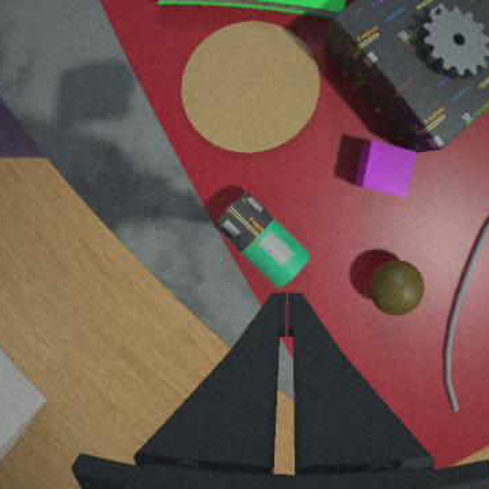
up or down in the picture so the gripper points at the coaster seen at (x=250, y=87)

Up

how far is the battery seen at (x=262, y=239) away from the gripper tips

7.2 cm

Horizontal alignment with the coaster seen at (x=250, y=87) requires moving which way, left or right?

Left

The block seen at (x=385, y=169), the box seen at (x=414, y=84): which is nearer to the fingertips?

The block

What depth does the camera see the ball seen at (x=397, y=287) at?

22.7 cm

From the fingertips, how far forward (along the gripper axis) is the coaster seen at (x=250, y=87)?

10.5 cm

